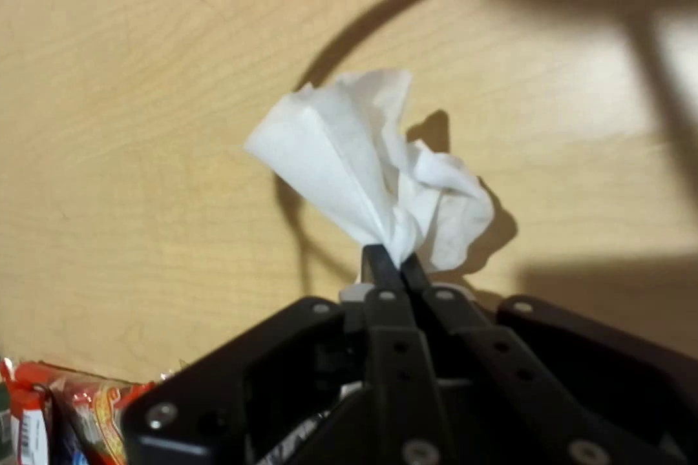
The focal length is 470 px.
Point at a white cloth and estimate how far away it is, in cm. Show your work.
Pixel: (330, 152)
Edges: (301, 90), (478, 236)
Span in pixels = sqrt((478 - 301)^2 + (236 - 90)^2) = 229 px
Physical span ≈ 7.9 cm
Depth = focal length * physical span / span in pixels = 470 * 7.9 / 229 = 16.2 cm
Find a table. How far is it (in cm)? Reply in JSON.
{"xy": [116, 212], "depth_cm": 33.0}
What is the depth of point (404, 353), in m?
0.096
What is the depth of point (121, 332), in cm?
34.7
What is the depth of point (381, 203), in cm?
15.3
